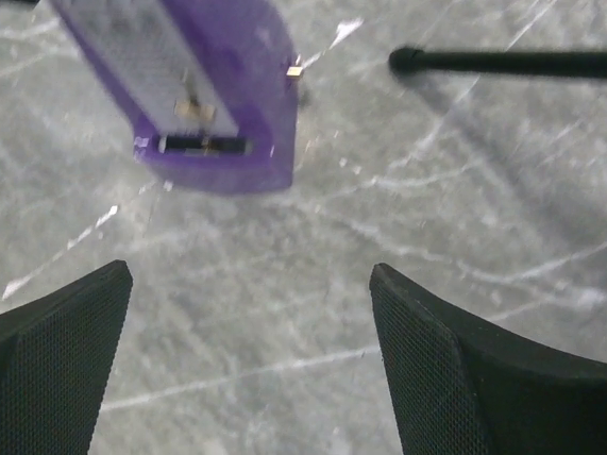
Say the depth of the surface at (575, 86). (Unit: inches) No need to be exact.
12 in.
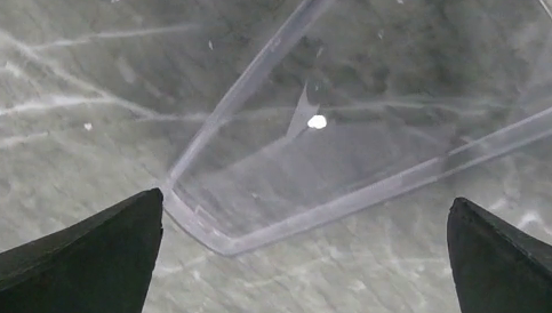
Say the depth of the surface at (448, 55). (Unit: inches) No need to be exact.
5 in.
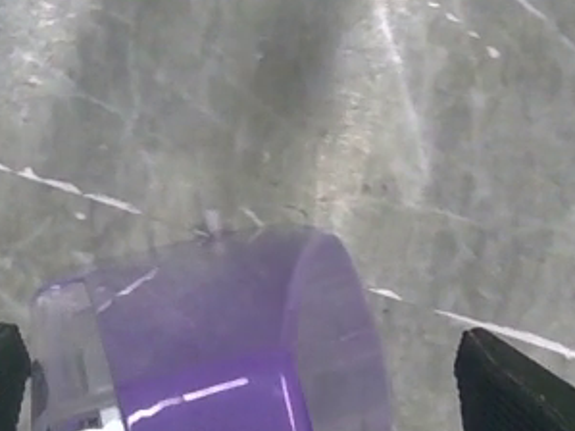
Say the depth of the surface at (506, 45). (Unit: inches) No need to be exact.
13 in.
